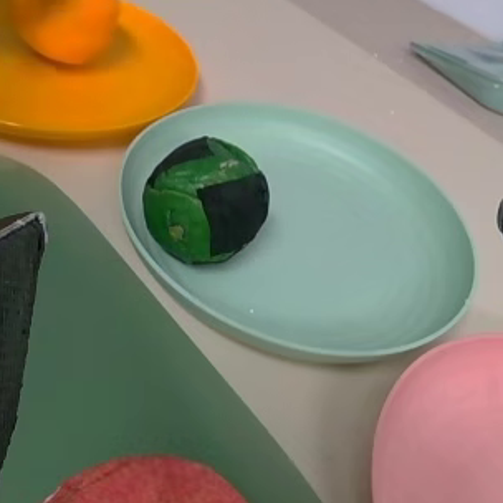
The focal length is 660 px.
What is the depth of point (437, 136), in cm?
49.6
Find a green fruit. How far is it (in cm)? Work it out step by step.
Position in the image: (205, 199)
Edge pixels: (161, 246), (250, 157)
Apparent size = √((250 - 161)² + (246 - 157)²) = 126 px
Real size ≈ 6.0 cm
Distance = focal length × real size / apparent size = 660 × 6.0 / 126 = 31.4 cm
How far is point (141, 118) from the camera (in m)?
0.405
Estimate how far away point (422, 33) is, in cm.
66.1
